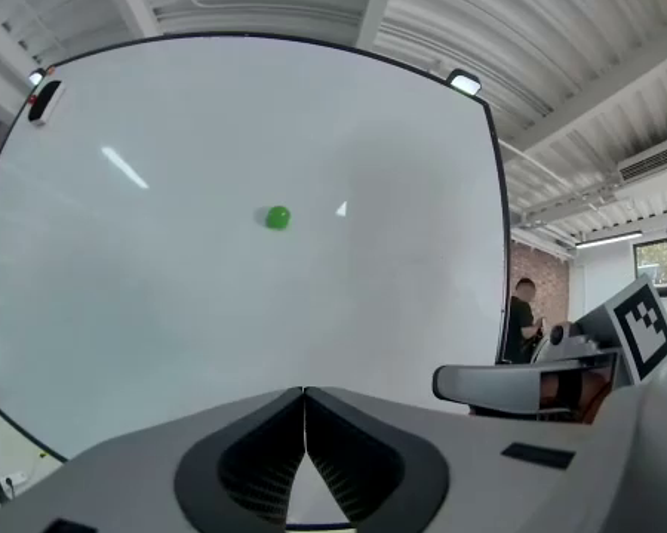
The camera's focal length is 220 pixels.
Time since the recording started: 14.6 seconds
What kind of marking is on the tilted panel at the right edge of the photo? A black and white square-patterned marker
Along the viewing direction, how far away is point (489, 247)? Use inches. 15 inches
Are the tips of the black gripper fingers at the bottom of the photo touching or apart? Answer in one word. Touching
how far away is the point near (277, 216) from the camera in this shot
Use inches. 11 inches
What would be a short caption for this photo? Robot gripper facing a whiteboard
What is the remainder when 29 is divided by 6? The remainder is 5
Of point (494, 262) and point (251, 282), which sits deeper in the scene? point (494, 262)
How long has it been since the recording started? It has been 14.6 seconds since the recording started.
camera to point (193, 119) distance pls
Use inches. 11 inches
